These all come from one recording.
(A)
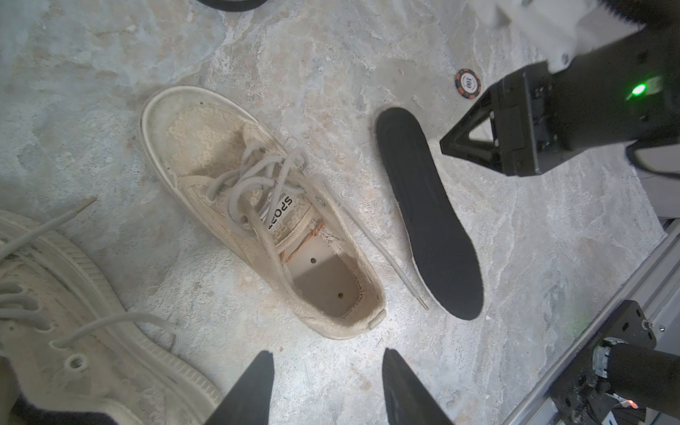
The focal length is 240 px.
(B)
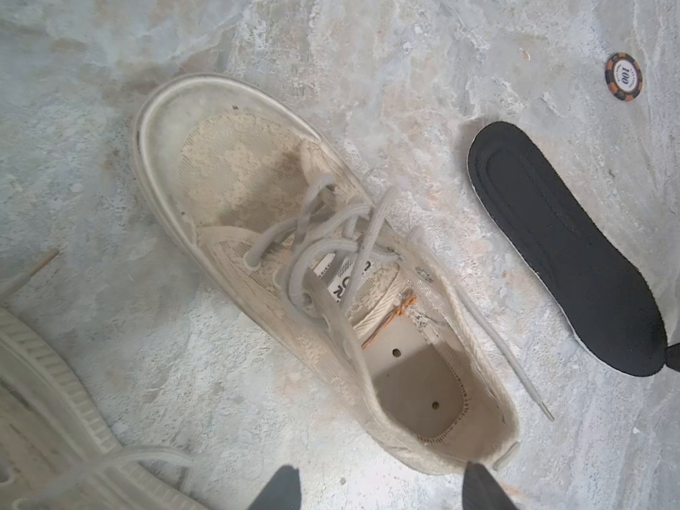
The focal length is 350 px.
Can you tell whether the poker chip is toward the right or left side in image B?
right
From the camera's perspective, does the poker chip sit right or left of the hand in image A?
right
